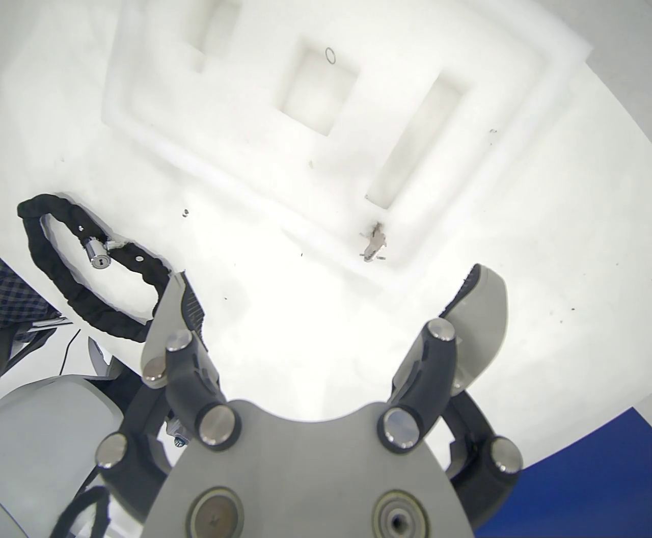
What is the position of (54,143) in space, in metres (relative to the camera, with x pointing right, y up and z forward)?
(-0.306, 0.133, 0.258)

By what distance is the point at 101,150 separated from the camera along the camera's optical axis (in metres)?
0.251

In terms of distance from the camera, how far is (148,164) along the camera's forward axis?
248mm

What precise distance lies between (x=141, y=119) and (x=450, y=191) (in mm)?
257

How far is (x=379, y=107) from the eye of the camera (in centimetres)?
17.0

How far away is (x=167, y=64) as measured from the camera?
183 millimetres

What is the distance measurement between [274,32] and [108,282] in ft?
1.146

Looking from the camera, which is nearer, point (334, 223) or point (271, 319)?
point (334, 223)

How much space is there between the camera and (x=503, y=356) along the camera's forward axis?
0.247 m

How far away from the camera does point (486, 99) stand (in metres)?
0.154

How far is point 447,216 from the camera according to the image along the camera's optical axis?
0.592ft

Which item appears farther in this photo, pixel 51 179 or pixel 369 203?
pixel 51 179

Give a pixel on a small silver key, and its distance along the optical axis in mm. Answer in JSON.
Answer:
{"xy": [375, 243], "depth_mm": 199}

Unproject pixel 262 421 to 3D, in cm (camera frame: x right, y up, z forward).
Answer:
(-1.4, -4.1, 6.0)

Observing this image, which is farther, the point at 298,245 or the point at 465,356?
the point at 298,245

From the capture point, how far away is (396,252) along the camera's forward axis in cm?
19.7

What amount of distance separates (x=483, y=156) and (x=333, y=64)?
0.406 ft

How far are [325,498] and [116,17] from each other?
36.3 centimetres

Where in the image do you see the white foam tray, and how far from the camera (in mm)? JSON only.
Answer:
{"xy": [168, 138], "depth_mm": 199}
